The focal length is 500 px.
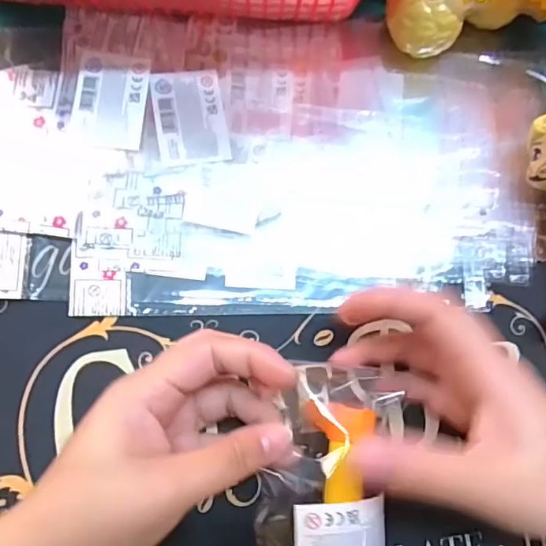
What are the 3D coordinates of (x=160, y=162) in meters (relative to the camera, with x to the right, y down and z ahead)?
(-0.063, -0.059, 0.300)

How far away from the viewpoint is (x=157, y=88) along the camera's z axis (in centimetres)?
31.5

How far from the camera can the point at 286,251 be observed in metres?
0.29

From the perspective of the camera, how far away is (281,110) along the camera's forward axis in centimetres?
31.8

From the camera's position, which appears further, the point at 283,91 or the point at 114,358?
the point at 283,91

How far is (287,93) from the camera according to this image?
323mm

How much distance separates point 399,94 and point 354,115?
0.03 metres

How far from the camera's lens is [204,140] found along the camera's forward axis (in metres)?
0.31

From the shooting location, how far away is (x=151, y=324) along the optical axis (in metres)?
0.28

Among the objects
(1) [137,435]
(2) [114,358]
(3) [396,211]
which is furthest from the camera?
(3) [396,211]

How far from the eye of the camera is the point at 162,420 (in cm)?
21.2

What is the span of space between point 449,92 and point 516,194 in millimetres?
76

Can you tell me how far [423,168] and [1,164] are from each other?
241 millimetres

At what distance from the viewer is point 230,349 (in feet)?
0.71

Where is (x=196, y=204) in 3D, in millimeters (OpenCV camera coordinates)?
(-43, -36, 297)

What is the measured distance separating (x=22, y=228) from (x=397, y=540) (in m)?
0.27

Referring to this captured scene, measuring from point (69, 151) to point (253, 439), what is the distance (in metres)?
0.20

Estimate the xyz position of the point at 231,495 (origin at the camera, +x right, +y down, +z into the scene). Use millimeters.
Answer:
(-23, 120, 254)

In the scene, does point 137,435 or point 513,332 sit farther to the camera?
point 513,332

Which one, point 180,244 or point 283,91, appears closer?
point 180,244

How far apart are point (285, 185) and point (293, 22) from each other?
110 millimetres

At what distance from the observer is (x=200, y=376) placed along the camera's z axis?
0.22 m

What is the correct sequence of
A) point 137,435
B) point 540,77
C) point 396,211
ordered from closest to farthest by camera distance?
1. point 137,435
2. point 396,211
3. point 540,77
